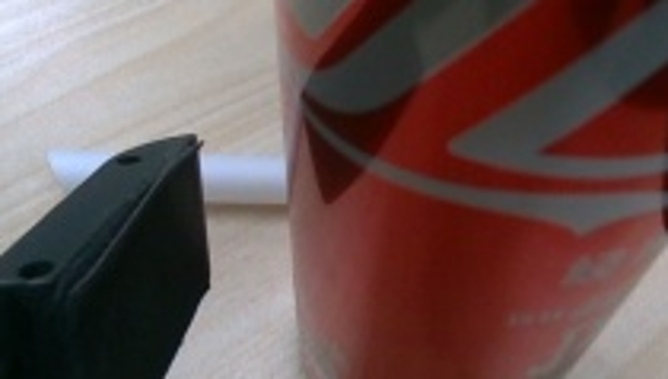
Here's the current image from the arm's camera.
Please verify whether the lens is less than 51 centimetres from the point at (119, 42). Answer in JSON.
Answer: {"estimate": true}
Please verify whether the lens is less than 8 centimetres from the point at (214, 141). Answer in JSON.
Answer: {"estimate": false}
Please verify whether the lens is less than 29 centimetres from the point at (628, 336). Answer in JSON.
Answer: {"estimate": true}
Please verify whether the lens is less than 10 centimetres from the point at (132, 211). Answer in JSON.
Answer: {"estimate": true}
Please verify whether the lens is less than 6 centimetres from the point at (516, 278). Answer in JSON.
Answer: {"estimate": false}
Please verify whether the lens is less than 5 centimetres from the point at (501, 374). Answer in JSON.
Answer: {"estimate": false}
